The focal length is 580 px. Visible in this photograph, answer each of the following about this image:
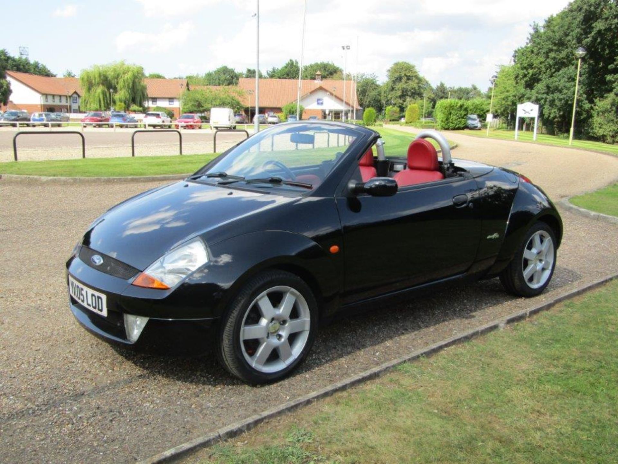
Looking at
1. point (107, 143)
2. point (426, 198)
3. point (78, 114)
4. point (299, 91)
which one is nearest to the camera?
point (426, 198)

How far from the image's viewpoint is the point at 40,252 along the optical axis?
6.69 m

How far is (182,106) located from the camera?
79.6 m

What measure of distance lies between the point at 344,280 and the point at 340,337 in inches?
27.0

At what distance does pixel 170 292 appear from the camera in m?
3.21

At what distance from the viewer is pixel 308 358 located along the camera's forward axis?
13.1 ft

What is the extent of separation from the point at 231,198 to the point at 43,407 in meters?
1.71

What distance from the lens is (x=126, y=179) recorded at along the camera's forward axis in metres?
12.9

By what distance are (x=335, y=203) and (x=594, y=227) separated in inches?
269

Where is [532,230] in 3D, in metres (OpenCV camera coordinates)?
(2.07, -0.01, 5.32)

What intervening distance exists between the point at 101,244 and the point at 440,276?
260cm

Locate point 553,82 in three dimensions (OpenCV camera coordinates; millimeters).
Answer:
(22259, -13660, 52438)

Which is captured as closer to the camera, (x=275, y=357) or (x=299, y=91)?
(x=275, y=357)

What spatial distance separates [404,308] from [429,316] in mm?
271

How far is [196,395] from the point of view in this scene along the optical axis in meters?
3.41

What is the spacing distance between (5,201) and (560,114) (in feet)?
172

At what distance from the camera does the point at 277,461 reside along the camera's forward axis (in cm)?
271

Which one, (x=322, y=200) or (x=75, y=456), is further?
(x=322, y=200)

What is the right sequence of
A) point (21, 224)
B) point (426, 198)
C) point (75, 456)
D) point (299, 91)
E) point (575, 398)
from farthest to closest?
point (299, 91) → point (21, 224) → point (426, 198) → point (575, 398) → point (75, 456)

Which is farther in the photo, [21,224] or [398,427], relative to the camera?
[21,224]

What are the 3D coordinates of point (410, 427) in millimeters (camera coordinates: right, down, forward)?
(540, 1034, 3051)

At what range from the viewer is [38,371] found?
3686 mm

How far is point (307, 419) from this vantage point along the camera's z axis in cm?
311
